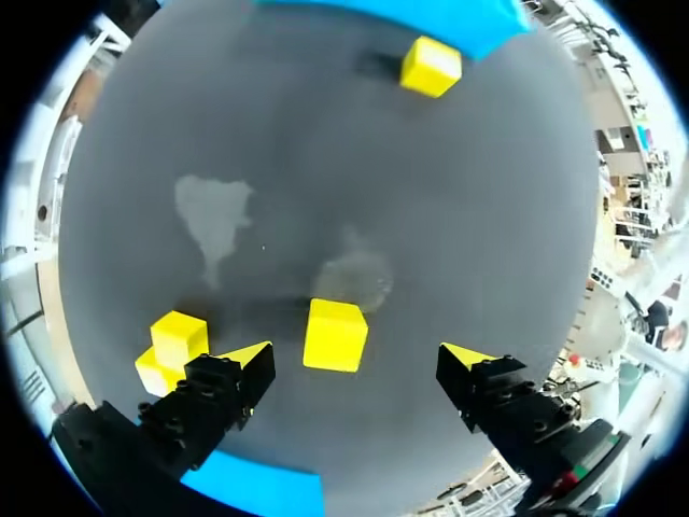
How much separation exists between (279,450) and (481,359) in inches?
7.71

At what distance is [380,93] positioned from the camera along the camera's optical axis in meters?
0.121

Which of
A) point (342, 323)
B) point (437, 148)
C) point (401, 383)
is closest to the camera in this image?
point (342, 323)

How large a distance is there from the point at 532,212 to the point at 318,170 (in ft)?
0.602

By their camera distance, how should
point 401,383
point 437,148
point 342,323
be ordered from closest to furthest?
point 342,323 → point 437,148 → point 401,383

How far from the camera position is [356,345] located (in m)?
0.108

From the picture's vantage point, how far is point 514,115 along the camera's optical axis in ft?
0.455

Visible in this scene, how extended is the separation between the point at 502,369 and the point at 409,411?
5.26 inches

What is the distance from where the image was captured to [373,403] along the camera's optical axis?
15.3 cm

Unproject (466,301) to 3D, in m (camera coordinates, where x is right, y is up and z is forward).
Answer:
(0.083, -0.028, 0.152)

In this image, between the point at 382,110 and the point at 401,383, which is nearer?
the point at 382,110

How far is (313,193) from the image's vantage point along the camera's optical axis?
0.411ft

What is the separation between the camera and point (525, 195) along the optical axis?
0.494 ft

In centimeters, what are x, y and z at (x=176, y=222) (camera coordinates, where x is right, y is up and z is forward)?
(-11.7, 2.7, 11.2)

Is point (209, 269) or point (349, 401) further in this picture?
point (349, 401)

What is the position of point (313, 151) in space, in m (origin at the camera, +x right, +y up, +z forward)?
(-0.024, 0.066, 0.122)

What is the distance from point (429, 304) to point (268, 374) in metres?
0.109

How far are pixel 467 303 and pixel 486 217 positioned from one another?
0.066 meters

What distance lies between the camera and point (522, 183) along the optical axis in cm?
14.9

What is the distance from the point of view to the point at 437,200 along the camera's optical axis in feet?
0.452

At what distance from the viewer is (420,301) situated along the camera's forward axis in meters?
0.145

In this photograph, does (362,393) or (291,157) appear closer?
(291,157)

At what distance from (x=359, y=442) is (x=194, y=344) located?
0.161 meters
